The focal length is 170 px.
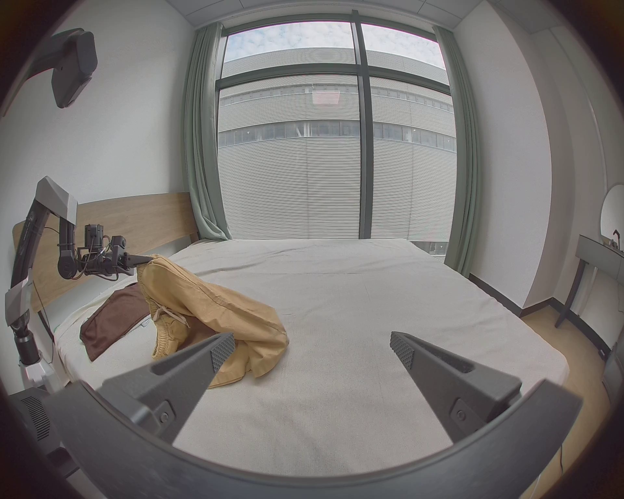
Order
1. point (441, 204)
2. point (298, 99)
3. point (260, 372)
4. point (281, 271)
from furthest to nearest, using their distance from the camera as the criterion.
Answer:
point (441, 204) > point (298, 99) > point (281, 271) > point (260, 372)

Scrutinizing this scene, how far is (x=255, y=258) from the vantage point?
3.304ft

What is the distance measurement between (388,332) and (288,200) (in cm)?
131.1

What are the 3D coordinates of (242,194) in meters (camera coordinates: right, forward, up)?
(-0.627, 1.432, 0.511)

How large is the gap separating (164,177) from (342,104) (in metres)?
1.690

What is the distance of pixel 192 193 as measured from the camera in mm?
1268

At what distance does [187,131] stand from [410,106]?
80.91 inches

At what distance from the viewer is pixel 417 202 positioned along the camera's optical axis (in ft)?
4.446

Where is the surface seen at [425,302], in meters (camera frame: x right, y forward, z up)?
(0.418, 0.526, -0.192)

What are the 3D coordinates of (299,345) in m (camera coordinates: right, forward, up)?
(-0.032, 0.398, -0.246)

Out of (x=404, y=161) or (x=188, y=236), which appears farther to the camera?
(x=188, y=236)

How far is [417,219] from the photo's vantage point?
1.398 meters

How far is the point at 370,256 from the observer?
40.02 inches

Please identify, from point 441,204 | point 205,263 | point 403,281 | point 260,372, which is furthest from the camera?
point 441,204

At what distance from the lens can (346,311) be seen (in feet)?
1.707

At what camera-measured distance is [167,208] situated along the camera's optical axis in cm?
108.3

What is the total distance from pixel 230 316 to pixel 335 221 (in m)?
1.309

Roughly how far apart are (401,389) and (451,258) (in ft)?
5.400

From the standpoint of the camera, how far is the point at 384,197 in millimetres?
1368

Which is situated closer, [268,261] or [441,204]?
[268,261]

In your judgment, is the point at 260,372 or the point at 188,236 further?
the point at 188,236

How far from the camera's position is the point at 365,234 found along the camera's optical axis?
145.6 cm

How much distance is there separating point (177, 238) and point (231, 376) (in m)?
1.372
